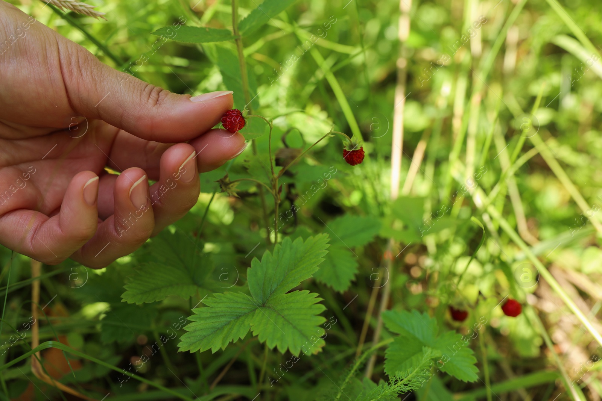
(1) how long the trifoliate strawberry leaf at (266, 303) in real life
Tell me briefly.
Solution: It measures roughly 6.8 cm.
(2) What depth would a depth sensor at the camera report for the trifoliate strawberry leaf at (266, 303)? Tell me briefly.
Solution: That's 18.4 cm.
